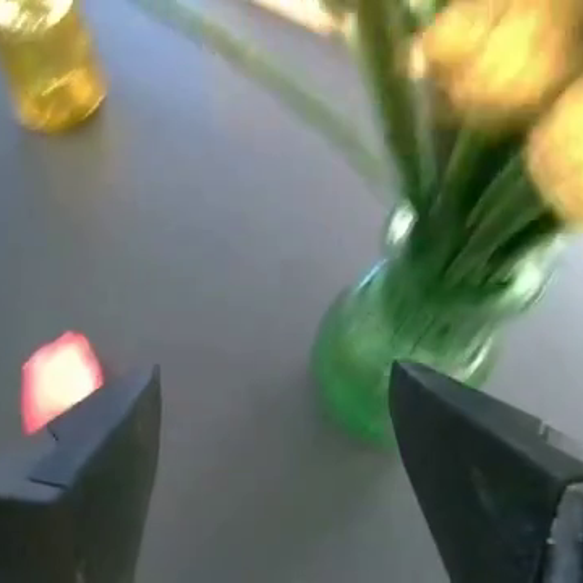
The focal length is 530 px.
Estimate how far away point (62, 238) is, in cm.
32.7
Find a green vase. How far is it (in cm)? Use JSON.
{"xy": [407, 331], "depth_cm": 18.7}
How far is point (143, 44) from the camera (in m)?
0.402
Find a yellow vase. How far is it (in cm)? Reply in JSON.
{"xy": [41, 65], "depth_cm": 32.1}
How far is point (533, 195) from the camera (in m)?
0.107
